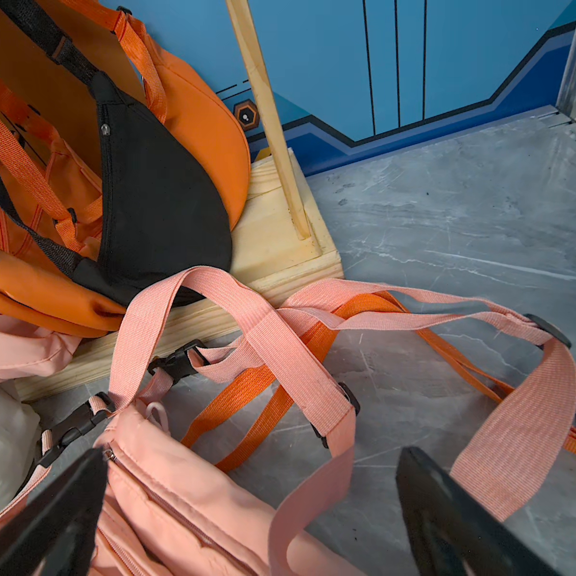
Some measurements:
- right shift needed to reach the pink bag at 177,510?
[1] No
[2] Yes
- [1] No
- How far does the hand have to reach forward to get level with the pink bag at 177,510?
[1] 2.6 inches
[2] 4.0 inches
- [1] 2.6 inches
